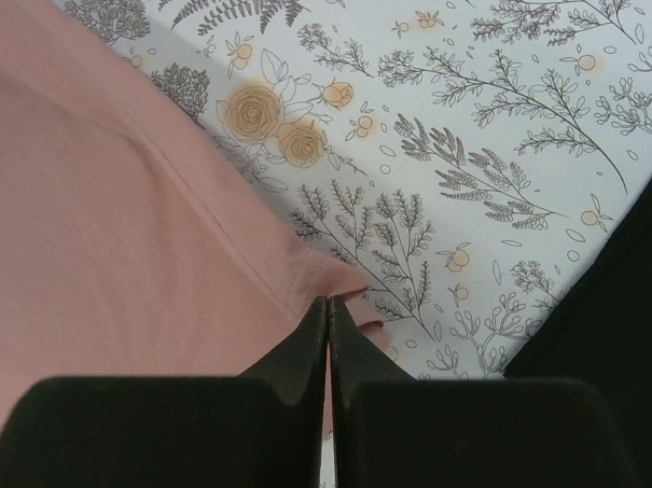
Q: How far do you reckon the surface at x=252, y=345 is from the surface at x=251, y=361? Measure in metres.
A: approximately 0.010 m
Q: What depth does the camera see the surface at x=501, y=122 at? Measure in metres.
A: approximately 0.246 m
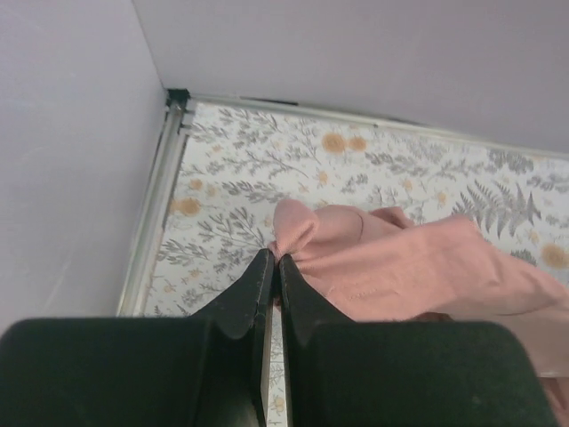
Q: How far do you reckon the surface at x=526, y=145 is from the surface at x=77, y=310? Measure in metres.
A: approximately 0.738 m
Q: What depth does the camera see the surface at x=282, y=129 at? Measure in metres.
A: approximately 0.583 m
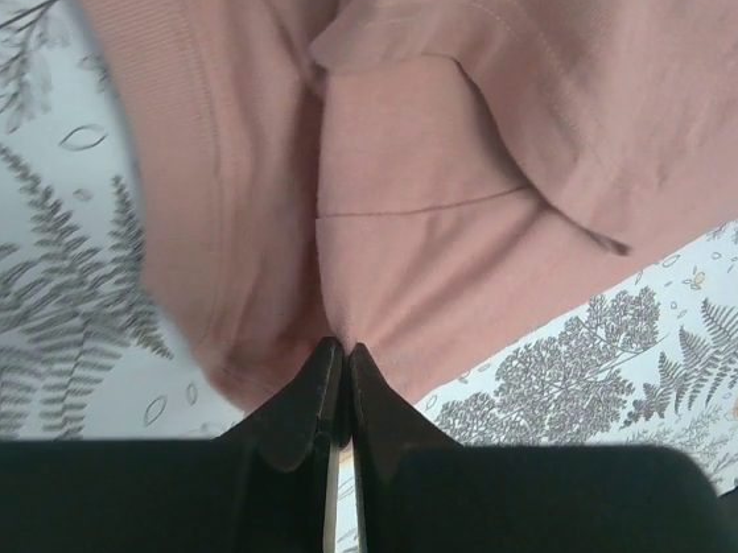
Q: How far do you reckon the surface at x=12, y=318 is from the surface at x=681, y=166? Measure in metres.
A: approximately 0.228 m
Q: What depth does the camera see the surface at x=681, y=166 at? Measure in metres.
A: approximately 0.194 m
